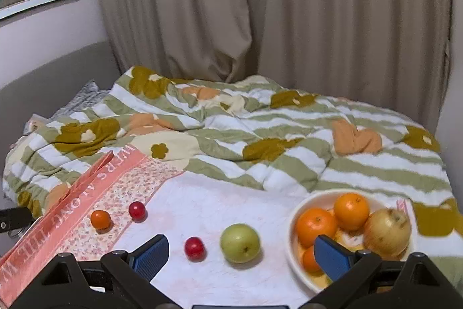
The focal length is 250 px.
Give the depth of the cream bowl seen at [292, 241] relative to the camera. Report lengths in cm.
32.8
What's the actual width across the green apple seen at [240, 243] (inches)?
2.1
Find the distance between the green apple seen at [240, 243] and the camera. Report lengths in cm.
31.3
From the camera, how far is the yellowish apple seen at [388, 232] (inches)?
11.1
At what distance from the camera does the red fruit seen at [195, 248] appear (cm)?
33.4
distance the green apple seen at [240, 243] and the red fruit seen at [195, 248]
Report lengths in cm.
6.8
